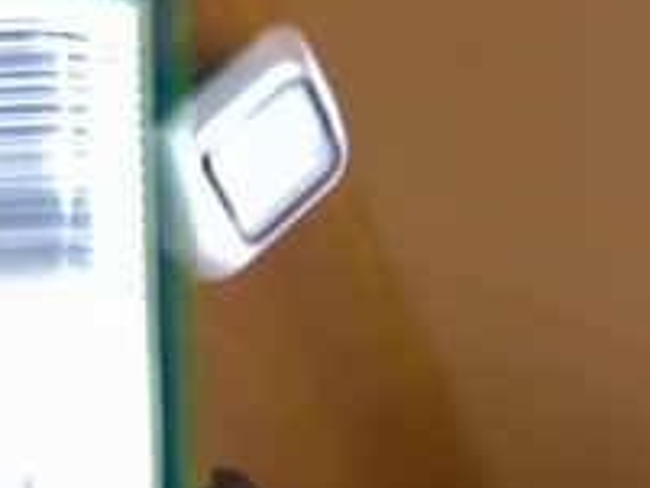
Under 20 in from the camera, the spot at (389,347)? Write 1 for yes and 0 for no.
0

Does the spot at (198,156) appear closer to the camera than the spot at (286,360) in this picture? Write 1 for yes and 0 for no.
1

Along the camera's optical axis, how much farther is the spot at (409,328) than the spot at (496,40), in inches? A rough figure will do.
9 in

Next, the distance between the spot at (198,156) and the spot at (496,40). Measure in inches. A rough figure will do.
8 in

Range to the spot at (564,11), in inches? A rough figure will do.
24 in

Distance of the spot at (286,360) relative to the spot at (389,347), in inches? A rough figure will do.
5 in

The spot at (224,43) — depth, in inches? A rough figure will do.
26 in

